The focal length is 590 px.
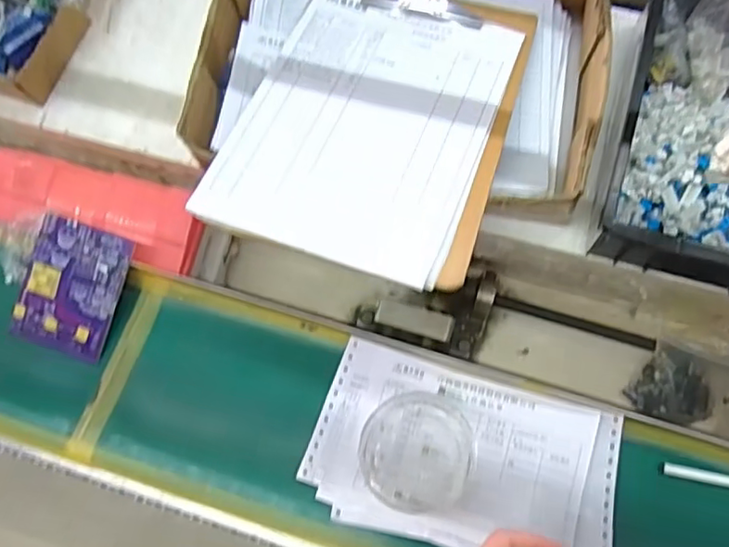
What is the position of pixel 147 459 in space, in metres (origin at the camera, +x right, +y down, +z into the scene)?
(-0.195, 0.169, 0.542)

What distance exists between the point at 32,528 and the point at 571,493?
60.1cm

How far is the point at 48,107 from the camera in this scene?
65.1 cm

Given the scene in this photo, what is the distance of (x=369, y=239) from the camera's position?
487mm

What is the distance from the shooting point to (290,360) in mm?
558

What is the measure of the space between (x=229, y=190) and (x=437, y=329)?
0.847 feet

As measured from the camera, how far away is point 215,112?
57.1cm

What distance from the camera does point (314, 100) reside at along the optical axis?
0.547 metres

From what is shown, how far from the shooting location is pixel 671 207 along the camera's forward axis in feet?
1.761

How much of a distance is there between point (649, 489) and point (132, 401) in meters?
0.482

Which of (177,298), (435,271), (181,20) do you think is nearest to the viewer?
(435,271)

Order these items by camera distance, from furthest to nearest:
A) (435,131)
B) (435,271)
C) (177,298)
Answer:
1. (177,298)
2. (435,131)
3. (435,271)

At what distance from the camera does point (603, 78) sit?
20.54 inches

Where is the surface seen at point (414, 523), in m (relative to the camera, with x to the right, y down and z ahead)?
(0.043, 0.217, 0.503)

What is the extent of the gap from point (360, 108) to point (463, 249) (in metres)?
0.168

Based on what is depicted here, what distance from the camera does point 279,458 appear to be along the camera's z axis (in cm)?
53.7

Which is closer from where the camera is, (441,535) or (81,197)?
(441,535)

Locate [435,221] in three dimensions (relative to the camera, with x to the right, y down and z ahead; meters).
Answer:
(0.059, -0.043, 0.487)

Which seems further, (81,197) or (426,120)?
(81,197)

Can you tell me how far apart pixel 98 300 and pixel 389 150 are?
318 mm

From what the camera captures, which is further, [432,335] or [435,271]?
[432,335]

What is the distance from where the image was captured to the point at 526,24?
1.885 ft

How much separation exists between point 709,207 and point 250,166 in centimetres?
41.8
